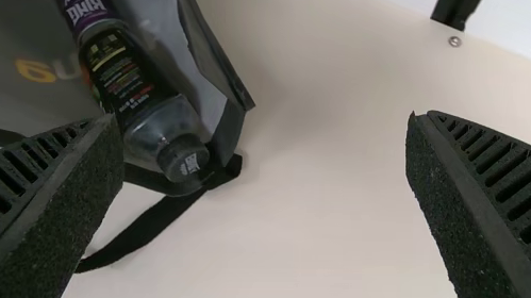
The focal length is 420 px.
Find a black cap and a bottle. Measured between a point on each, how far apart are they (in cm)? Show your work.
Black cap: pixel (181, 160), depth ~ 34.3 cm
Bottle: pixel (158, 119), depth ~ 35.0 cm
Difference in the image plane ~ 3.9 cm
Depth difference = 35.0 - 34.3 = 0.7 cm
Total distance = sqrt(difference in the image plane**2 + depth difference**2) = sqrt(3.9**2 + 0.7**2) = 4.0 cm
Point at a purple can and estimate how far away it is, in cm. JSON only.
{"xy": [84, 2], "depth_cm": 42.6}
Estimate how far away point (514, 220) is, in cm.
7.3
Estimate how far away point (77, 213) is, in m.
0.089
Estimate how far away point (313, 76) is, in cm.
44.8
